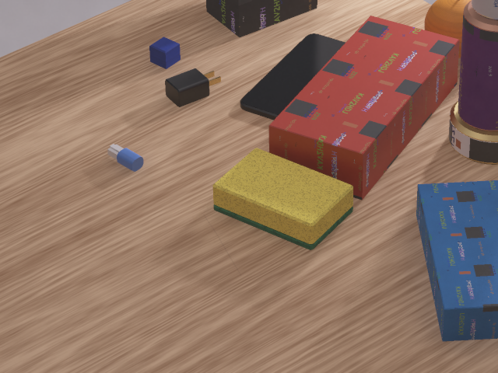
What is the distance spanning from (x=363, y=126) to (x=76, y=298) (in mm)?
326

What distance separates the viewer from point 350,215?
5.956 feet

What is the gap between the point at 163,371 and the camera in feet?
5.410

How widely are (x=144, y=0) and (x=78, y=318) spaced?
53.5 cm

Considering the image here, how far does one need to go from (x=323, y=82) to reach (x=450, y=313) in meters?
0.338

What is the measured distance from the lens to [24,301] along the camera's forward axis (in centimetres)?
172.5

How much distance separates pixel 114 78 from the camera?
2.007 m

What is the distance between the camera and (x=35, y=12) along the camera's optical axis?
3.485m

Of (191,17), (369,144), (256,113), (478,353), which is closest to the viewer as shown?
(478,353)

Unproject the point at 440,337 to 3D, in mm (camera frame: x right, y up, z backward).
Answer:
(167, -132, -1676)

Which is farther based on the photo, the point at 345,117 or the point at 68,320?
the point at 345,117

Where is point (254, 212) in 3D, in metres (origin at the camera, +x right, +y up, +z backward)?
(0.005, -0.024, -1.792)

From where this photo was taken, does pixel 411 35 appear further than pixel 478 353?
Yes

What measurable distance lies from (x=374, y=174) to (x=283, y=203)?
0.363ft

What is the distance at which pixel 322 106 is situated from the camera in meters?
1.862

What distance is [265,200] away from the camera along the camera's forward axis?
1787mm

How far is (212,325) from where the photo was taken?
169.5 cm
